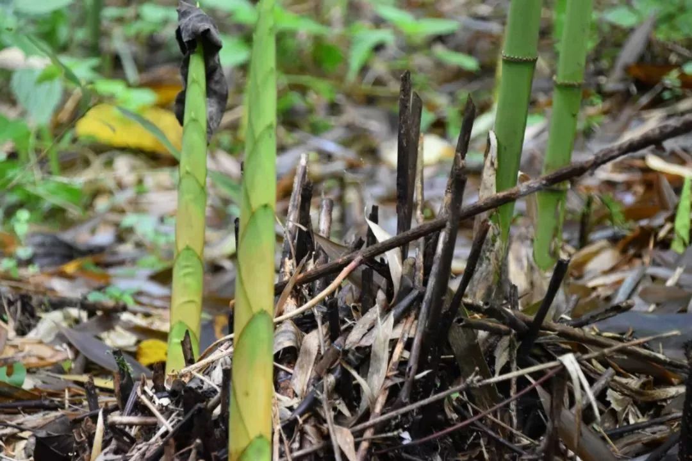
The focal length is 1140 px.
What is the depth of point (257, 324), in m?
0.83
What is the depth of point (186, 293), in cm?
99.0
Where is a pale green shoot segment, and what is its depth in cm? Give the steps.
Location: (191, 217)
Edges: (180, 368), (199, 42)
Size in the image = √((199 - 180)² + (368 - 42)²) = 327 px
Real size ≈ 28.1 cm
Distance from the camera = focal length × real size / size in the image = 1140 × 28.1 / 327 = 98.0 cm
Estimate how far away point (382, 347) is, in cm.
92.1
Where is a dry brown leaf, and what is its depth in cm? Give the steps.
Location: (380, 356)
Edges: (371, 407), (387, 315)
Size in the image = √((387 - 371)² + (407 - 315)²) = 93 px
Real size ≈ 7.5 cm
Distance from the camera = focal length × real size / size in the image = 1140 × 7.5 / 93 = 91.9 cm
